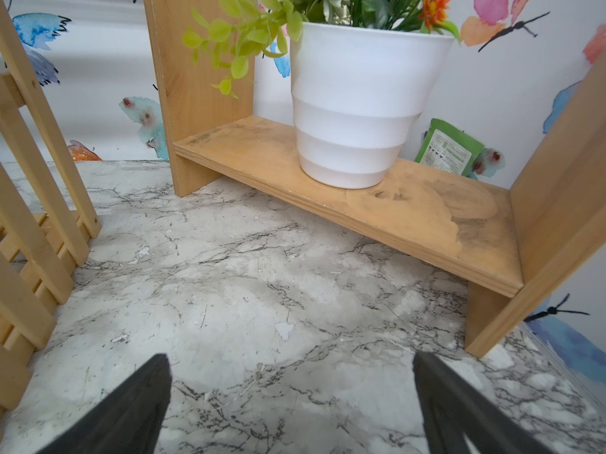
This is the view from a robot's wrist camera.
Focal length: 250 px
What's the distance to pixel <232, 196> from the camera position?
353 millimetres
how far is it pixel <32, 303> to pixel <129, 61>
330 millimetres
I'd like the distance from the camera to pixel <129, 61>.
344 millimetres
How long would a straight line from pixel <232, 196> to pixel <290, 347> be?
217 millimetres
Is pixel <32, 303> nearer than 310 millimetres to the camera or not?
Yes
